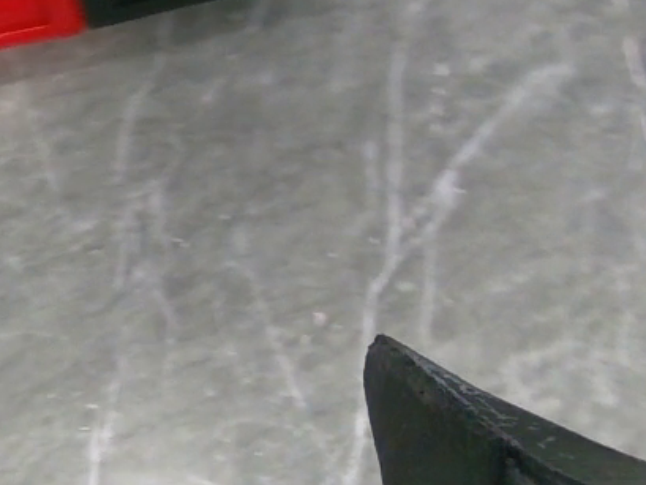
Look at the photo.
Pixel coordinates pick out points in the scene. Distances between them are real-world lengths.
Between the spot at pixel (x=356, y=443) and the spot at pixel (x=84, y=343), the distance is 5.9 inches.
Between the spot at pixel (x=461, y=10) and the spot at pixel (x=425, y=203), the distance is 4.1 inches.
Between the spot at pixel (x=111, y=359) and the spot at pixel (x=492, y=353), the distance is 7.8 inches.
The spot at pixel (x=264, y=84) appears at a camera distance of 14.2 inches.
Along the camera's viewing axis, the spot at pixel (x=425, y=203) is 14.7 inches out.
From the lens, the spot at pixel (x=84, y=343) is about 13.3 inches away.
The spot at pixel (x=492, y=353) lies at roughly 14.8 inches from the camera.
